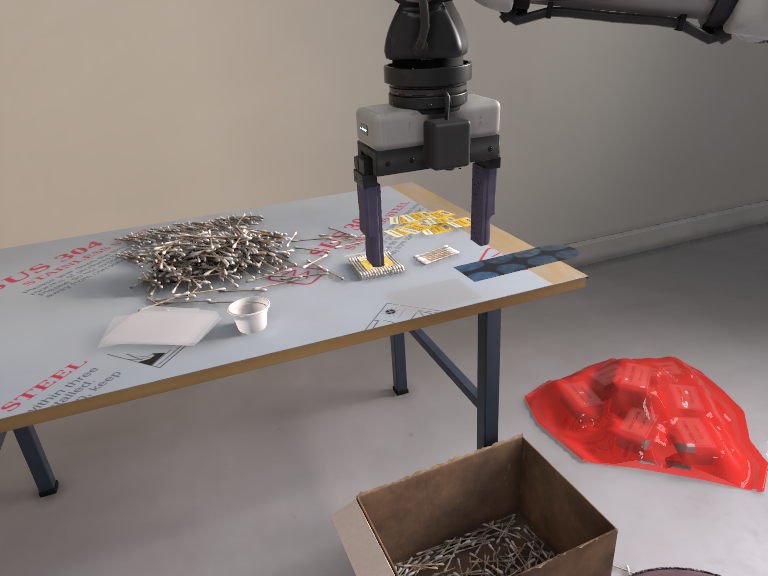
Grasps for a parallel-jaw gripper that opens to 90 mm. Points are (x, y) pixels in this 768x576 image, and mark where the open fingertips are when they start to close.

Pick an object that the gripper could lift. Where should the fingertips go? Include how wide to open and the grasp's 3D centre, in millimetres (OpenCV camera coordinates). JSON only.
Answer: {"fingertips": [[222, 327], [280, 316]], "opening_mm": 75, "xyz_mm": [-173, 45, 732]}

